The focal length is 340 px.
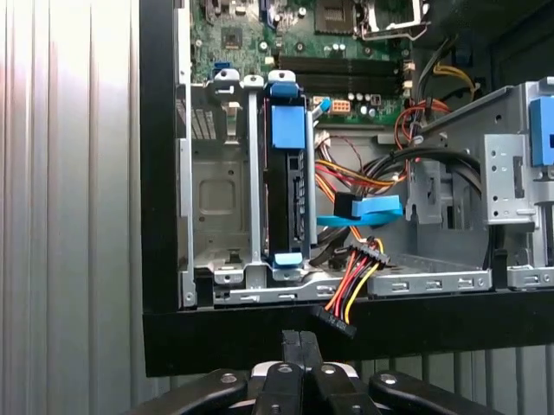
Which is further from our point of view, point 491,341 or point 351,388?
point 491,341

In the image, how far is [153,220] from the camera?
0.605 feet

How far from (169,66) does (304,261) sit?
139mm

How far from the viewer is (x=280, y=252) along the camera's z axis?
0.701 feet

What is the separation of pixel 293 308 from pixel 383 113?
0.263 m

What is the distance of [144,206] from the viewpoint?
184 mm

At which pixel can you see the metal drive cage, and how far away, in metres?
(217,199), 0.359 metres

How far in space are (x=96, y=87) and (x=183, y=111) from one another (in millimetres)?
215

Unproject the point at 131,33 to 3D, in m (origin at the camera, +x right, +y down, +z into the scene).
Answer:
(-0.153, -0.188, 0.356)

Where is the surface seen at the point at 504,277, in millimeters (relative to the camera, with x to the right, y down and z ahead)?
(146, 42, 218)

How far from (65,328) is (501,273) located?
0.383 m

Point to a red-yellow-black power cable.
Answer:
[351,290]

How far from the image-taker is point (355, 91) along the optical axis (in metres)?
0.360

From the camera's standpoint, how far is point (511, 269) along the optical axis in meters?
0.225

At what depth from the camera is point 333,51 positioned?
366 millimetres

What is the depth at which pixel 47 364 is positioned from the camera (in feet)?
1.098

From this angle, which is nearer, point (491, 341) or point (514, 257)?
point (491, 341)

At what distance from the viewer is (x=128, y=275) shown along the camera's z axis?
348 mm

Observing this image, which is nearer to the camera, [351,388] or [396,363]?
[351,388]

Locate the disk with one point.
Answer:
[287,185]
